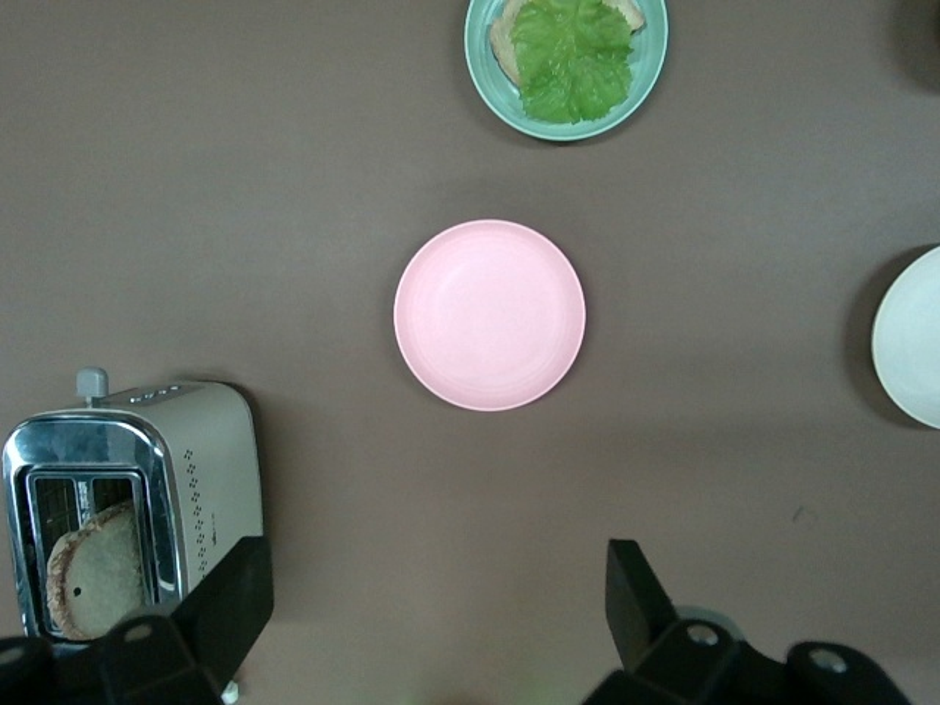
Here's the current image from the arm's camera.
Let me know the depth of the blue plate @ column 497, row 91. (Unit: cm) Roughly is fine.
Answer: 58cm from the camera.
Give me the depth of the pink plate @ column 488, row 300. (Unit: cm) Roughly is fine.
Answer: I'd say 61cm.
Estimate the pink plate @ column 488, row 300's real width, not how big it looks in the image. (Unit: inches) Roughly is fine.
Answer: roughly 8in
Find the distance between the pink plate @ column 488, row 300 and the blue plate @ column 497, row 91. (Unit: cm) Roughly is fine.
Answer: Around 21cm, point to point.
